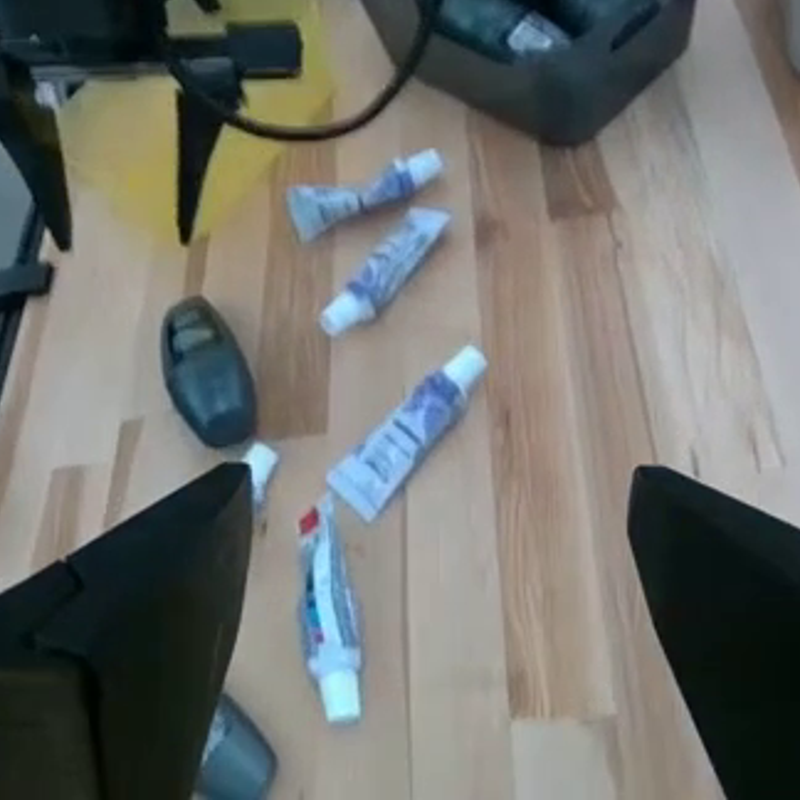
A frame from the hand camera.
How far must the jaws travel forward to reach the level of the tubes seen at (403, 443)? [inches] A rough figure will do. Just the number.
11
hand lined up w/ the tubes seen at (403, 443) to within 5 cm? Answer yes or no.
No.
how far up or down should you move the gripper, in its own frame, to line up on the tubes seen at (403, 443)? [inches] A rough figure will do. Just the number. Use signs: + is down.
5
